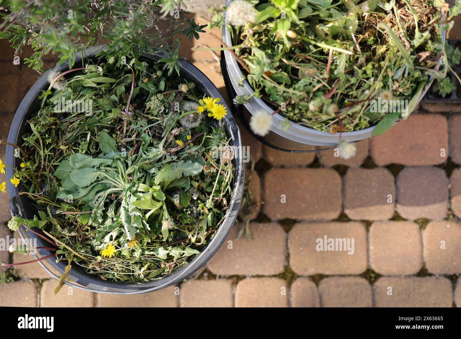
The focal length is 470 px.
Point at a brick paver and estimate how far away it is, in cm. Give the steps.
Pixel: (141, 299)
Edges: (97, 301), (178, 297)
Size in the image = √((178 − 97)² + (301 − 297)²) = 81 px
True size ≈ 14.0 cm
Depth = focal length × true size / size in the image = 470 × 14.0 / 81 = 81.2 cm
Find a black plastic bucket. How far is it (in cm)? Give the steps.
Pixel: (30, 209)
Edges: (6, 159), (234, 218)
Size in the image = √((234 − 6)² + (218 − 159)²) = 236 px
True size ≈ 31.9 cm
Depth = focal length × true size / size in the image = 470 × 31.9 / 236 = 63.5 cm
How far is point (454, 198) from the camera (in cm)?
82.1
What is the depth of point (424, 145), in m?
0.820
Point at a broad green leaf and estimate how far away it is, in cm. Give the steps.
Pixel: (127, 221)
Edges: (121, 203), (131, 239)
Size in the image = √((131 − 121)² + (239 − 203)²) = 37 px
True size ≈ 4.8 cm
Depth = focal length × true size / size in the image = 470 × 4.8 / 37 = 61.0 cm
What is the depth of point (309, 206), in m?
0.819
